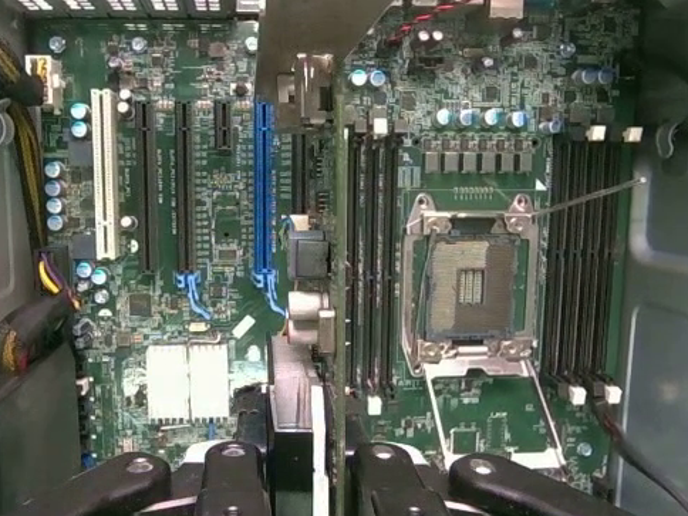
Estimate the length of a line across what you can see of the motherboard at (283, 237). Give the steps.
True size ≈ 31.6 cm
Opposite edges: (52, 240), (625, 233)
Size in pixels = √((625 - 52)² + (240 - 233)²) = 573 px
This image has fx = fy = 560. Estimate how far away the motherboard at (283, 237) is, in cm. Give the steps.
Distance from the camera = focal length × true size / size in pixels = 560 × 31.6 / 573 = 30.9 cm
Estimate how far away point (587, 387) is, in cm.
30.9
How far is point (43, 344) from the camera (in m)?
0.252
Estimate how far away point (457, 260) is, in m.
0.307
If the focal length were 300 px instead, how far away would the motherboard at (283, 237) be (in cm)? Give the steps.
Distance from the camera = focal length × true size / size in pixels = 300 × 31.6 / 573 = 16.5 cm
